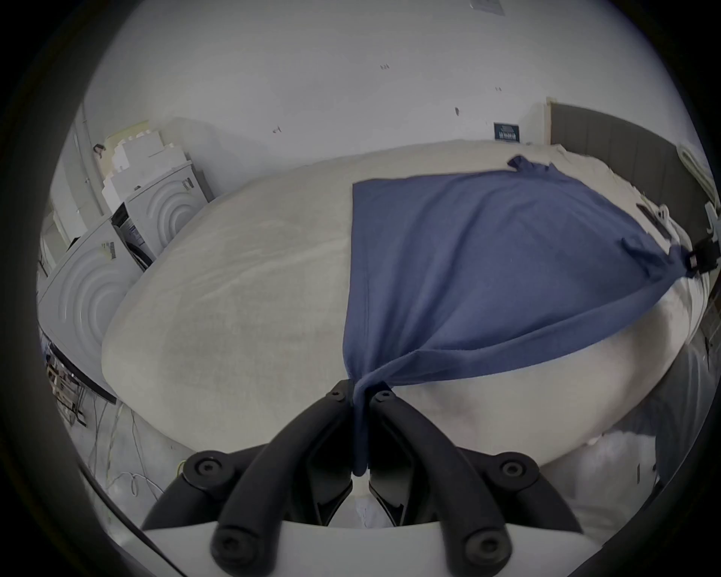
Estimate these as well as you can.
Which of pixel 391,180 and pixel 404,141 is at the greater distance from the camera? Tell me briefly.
Checking pixel 391,180 against pixel 404,141, the farther from the camera turns out to be pixel 404,141.
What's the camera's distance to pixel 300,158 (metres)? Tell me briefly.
Seen from the camera, pixel 300,158 lies at a depth of 1.033m.
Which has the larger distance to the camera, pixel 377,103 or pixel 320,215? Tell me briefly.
Looking at pixel 377,103 and pixel 320,215, the one further back is pixel 377,103.
